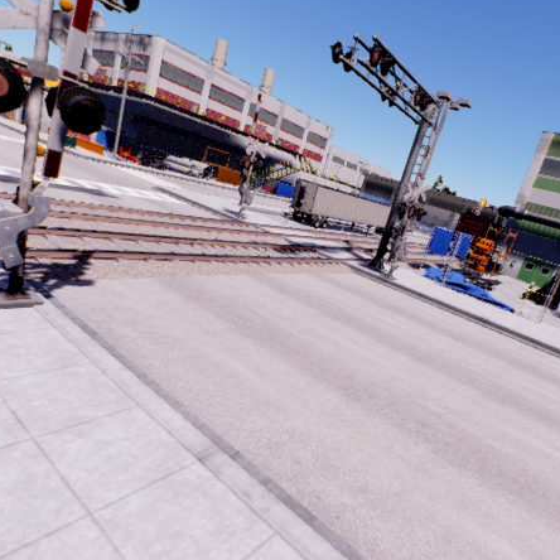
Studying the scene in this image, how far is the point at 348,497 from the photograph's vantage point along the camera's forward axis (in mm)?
5134

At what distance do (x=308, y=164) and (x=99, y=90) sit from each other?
3544cm

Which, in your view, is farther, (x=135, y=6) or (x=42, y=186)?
(x=135, y=6)

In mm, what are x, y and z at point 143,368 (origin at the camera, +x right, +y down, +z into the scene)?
(-2258, 1491, 6912)

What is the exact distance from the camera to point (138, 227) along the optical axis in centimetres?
1666

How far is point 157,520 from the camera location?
12.8ft

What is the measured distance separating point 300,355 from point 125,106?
57083 mm

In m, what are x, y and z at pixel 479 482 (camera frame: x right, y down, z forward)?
(3.17, 3.20, 6.09)

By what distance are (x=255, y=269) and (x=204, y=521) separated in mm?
11720

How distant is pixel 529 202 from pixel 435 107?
28.2 m

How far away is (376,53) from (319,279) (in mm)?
8492

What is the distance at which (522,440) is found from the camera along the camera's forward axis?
25.4 ft

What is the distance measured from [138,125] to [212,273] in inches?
1897

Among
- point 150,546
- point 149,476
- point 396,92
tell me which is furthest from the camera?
point 396,92

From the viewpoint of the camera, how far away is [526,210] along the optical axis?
131 feet

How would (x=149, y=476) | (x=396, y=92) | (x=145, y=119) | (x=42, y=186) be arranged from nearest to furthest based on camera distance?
1. (x=149, y=476)
2. (x=42, y=186)
3. (x=396, y=92)
4. (x=145, y=119)

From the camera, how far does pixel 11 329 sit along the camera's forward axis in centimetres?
658

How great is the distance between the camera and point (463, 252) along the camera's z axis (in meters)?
33.2

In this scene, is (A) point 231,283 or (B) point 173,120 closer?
(A) point 231,283

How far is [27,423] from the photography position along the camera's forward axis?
4.74m

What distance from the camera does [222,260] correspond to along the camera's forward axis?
14.8 metres

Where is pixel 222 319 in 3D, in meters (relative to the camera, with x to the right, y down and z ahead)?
(-1.35, 0.97, 9.88)

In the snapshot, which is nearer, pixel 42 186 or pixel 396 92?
pixel 42 186
